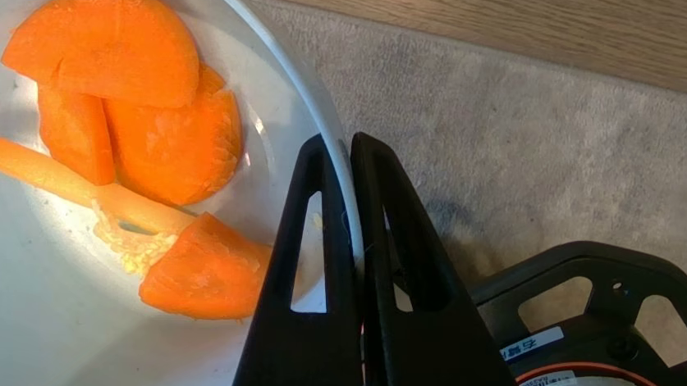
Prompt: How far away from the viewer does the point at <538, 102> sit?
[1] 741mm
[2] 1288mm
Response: 1

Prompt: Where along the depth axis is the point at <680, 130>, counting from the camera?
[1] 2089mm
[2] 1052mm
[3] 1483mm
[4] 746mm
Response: 4

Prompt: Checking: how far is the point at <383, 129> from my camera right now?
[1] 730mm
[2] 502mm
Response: 1

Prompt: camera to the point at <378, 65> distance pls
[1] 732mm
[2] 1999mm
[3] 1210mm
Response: 1

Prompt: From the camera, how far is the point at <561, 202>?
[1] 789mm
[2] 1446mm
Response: 1

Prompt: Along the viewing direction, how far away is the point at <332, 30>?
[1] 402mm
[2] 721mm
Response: 2

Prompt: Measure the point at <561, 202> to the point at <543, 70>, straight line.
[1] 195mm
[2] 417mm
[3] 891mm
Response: 1

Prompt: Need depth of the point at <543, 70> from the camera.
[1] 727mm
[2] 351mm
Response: 1

